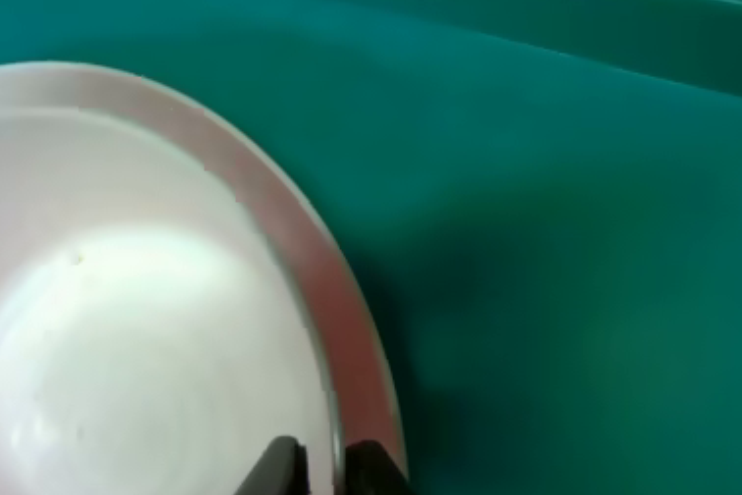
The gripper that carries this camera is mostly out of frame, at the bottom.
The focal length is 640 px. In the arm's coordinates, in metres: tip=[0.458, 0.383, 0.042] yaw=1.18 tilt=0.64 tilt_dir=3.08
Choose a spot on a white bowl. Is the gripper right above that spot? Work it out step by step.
White bowl: at (77, 360)
Spot straight below the gripper: (369, 437)
Offset right in the image ≈ -0.062 m
Offset up in the image ≈ 0.016 m
Image right, in the arm's axes = (cos(yaw), sin(yaw)) = (cos(1.18), sin(1.18)) = (0.381, 0.925)
Image up, in the arm's axes = (-sin(yaw), cos(yaw)) = (-0.925, 0.381)
Move = offset right × image right + offset up × image up = -0.062 × (0.381, 0.925) + 0.016 × (-0.925, 0.381) = (-0.038, -0.051) m
Goal = tip + move = (0.458, 0.383) + (-0.038, -0.051) = (0.420, 0.332) m
Distance to move = √((-0.038)² + (-0.051)²) = 0.064 m
Lined up (within 0.02 m)? 0.064 ≥ 0.02, so no
